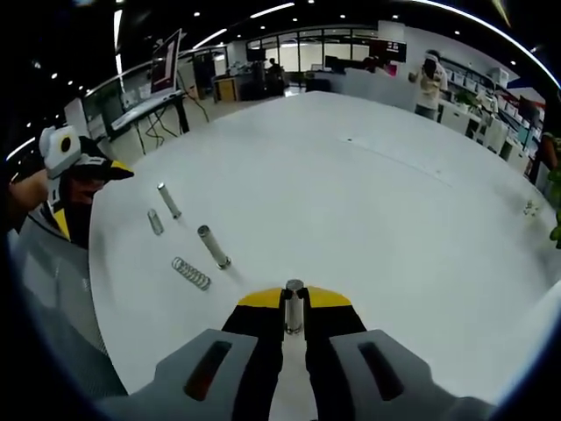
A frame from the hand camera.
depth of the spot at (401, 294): 5.6 inches
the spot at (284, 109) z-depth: 25.0 inches
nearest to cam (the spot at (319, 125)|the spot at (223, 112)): The spot at (319, 125)
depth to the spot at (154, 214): 9.5 inches
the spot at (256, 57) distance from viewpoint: 135.4 inches
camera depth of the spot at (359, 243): 7.6 inches
